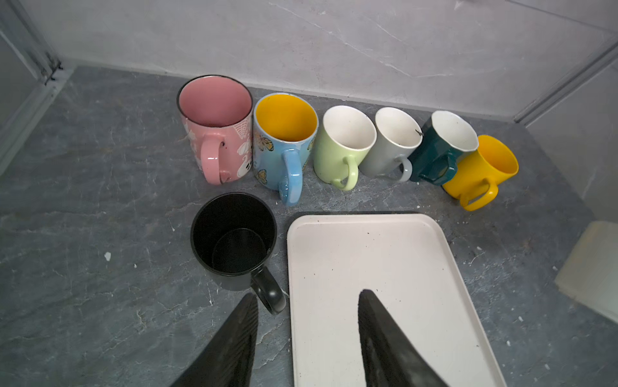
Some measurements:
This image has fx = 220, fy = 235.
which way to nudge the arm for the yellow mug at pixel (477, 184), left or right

That's right.

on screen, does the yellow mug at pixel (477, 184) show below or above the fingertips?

In the picture, the yellow mug at pixel (477, 184) is above the fingertips.

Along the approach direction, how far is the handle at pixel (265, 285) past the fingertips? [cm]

Roughly 8.6 centimetres.

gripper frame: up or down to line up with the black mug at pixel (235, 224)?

In the end effector's frame, pointing straight at the black mug at pixel (235, 224) requires the gripper to move down.

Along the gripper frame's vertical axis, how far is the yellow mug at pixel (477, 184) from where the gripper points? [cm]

The up/down move of the end effector in its own frame that lines it up with the yellow mug at pixel (477, 184) is 8.3 centimetres down.

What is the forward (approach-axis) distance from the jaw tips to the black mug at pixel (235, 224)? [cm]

The black mug at pixel (235, 224) is 17.6 centimetres ahead.

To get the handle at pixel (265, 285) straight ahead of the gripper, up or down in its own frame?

For pointing at the handle at pixel (265, 285), the required vertical shift in gripper coordinates is down.

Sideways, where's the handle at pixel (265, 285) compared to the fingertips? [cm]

It comes to 4.1 centimetres left.

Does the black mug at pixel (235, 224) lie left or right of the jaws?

Going by the photo, left.

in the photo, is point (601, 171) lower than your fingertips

No.

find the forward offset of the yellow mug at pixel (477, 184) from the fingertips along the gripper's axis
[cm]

About 27.2 centimetres, forward only.

